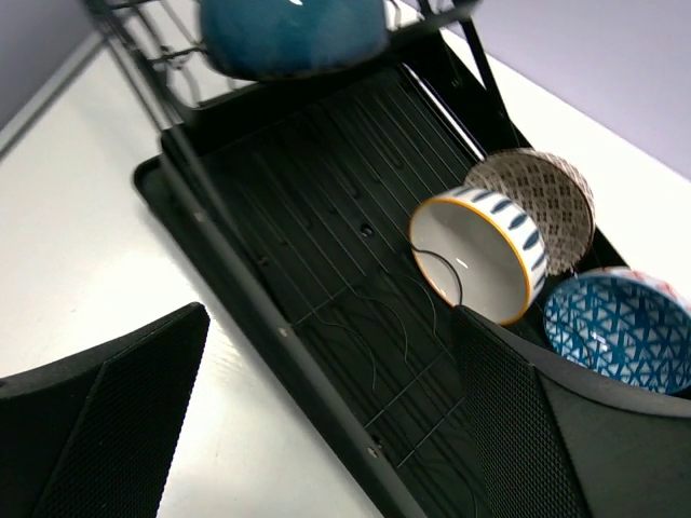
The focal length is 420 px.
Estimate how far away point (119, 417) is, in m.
0.092
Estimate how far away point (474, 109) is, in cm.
40.2
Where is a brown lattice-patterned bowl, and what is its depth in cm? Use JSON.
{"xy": [543, 183], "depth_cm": 33.7}
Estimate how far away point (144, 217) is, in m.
0.358
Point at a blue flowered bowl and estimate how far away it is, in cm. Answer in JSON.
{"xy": [615, 321], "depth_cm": 38.9}
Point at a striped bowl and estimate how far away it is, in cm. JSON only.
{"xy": [478, 247], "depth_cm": 33.5}
